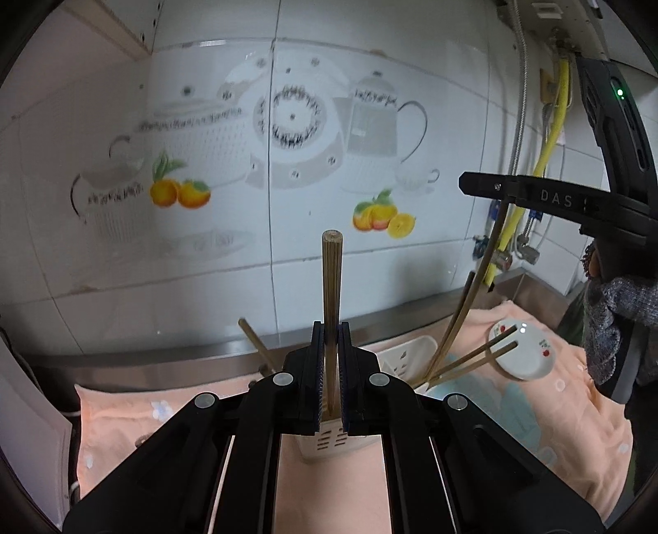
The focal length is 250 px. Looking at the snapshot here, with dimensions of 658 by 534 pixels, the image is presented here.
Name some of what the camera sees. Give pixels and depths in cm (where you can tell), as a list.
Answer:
- towel (576, 411)
- white slotted utensil caddy (405, 355): 31.1 cm
- small white dish (522, 349): 43.2 cm
- wooden chopstick (331, 288)

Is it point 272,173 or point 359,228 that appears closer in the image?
point 272,173

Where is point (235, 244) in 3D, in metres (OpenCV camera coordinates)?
(-0.105, -0.023, 0.262)

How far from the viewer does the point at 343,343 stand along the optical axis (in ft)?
0.348

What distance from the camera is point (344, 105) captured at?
23.1cm

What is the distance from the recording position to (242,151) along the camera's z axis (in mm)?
218

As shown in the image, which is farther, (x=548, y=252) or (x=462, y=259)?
(x=548, y=252)

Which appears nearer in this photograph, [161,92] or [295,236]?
[161,92]

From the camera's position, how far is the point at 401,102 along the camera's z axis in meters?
0.248

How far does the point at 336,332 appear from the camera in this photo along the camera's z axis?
0.388 feet

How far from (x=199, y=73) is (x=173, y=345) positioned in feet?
1.086

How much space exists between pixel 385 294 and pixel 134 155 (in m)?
0.383

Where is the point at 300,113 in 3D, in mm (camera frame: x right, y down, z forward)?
(-31, -152, 219)

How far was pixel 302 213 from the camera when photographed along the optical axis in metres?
0.275

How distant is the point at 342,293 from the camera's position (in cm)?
35.4

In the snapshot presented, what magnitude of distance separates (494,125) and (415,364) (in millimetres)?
406

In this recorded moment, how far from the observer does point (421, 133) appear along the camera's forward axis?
0.278 m

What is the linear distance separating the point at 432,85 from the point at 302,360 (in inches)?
13.41
